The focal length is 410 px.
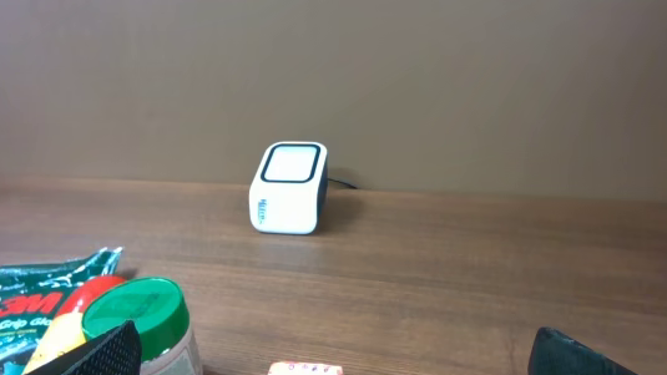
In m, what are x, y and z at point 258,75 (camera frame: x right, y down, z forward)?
(-0.111, -0.166, 0.603)

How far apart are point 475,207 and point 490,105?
0.465 feet

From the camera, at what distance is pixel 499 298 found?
1.278 feet

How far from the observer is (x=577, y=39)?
500mm

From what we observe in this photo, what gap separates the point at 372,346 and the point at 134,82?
55.7 centimetres

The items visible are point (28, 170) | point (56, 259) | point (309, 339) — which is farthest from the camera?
point (28, 170)

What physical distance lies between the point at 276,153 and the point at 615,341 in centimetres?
43.1

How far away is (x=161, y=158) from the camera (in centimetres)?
69.6

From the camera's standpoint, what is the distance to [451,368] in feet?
1.035

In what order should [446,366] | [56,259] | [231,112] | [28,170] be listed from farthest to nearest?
[28,170] → [231,112] → [56,259] → [446,366]

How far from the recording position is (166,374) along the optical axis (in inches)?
10.41

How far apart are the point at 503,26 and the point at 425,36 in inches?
3.77

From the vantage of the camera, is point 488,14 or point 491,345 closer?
point 491,345

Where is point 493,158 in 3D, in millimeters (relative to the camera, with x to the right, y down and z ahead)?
(230, -41, 581)

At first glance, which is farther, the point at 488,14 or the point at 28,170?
the point at 28,170

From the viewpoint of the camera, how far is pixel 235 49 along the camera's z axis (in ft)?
1.947

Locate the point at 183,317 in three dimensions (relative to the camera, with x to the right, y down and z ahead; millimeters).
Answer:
(-101, 88, 271)

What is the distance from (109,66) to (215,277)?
1.381 ft

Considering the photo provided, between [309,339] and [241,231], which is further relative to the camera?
[241,231]

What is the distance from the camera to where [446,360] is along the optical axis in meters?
0.322

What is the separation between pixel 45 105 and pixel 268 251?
1.708 ft

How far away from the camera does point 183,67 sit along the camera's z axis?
0.621 metres

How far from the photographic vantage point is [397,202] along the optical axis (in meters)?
0.591
